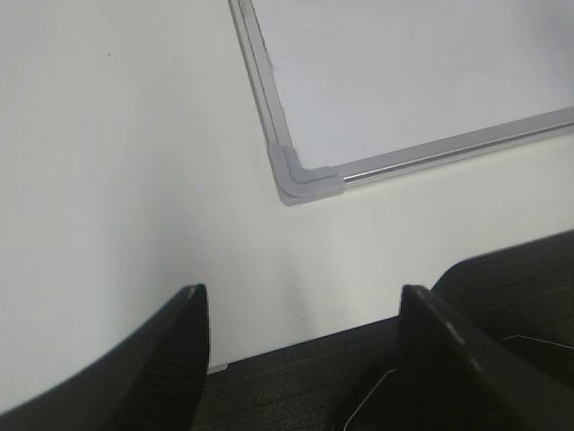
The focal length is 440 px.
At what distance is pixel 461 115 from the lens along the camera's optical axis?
0.341 metres

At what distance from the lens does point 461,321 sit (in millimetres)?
99

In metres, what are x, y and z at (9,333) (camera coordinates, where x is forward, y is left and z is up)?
(0.307, 0.192, -0.092)

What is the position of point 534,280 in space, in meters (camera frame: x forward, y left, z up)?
(0.902, -0.500, -0.161)

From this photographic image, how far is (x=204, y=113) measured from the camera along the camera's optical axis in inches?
14.08

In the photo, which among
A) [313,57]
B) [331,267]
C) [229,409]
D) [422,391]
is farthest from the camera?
[229,409]

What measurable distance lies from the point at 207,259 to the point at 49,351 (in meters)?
0.121

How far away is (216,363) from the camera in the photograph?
0.297 metres

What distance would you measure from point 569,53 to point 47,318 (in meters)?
0.443

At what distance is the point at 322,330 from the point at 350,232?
0.072 meters

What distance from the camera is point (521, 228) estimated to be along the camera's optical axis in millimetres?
318

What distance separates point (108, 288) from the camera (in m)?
0.315

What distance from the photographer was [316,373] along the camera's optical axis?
890 millimetres

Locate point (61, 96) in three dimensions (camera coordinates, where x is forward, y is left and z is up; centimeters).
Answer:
(36.7, 18.6, 8.6)

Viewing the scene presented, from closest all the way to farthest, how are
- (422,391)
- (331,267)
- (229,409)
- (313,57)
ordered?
(422,391)
(331,267)
(313,57)
(229,409)

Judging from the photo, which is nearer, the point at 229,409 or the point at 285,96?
the point at 285,96

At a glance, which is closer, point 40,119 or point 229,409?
point 40,119

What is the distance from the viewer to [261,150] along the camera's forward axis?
13.59 inches

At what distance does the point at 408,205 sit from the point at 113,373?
0.277m

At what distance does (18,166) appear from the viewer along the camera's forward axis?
34.8 cm

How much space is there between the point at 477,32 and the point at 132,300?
340mm

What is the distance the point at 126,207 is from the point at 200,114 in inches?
3.70

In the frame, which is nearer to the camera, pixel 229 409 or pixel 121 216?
pixel 121 216
